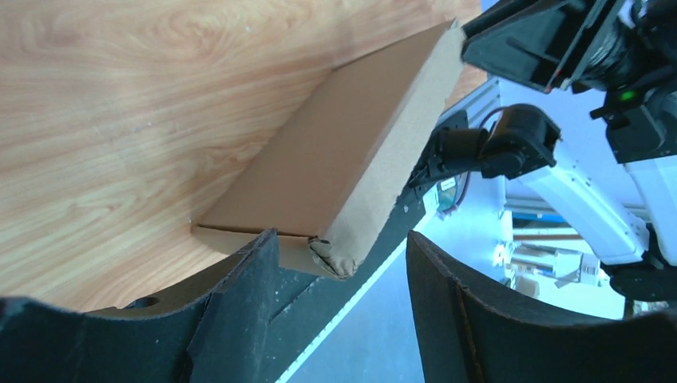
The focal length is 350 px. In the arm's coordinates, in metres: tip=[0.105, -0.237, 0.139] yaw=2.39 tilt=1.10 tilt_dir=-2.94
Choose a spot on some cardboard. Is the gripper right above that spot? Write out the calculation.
Cardboard: at (318, 187)
Spot straight below the gripper: (329, 233)
Error right in the picture ≈ 0.018 m, after correcting for the viewing angle (in raw pixels, the point is left of the landing spot)
Error up in the picture ≈ 0.019 m
Picture right, in the arm's axes = (cos(yaw), sin(yaw)) = (cos(2.39), sin(2.39)) = (-0.731, 0.683)
Picture up, in the arm's axes = (-sin(yaw), cos(yaw)) = (-0.683, -0.731)
Move = error right × picture right + error up × picture up = 0.018 × (-0.731, 0.683) + 0.019 × (-0.683, -0.731) = (-0.026, -0.002) m
Target = tip + move = (0.105, -0.237) + (-0.026, -0.002) = (0.079, -0.239) m
Distance to move = √((-0.026)² + (-0.002)²) = 0.026 m
Lined up (within 0.02 m)? 0.026 ≥ 0.02, so no
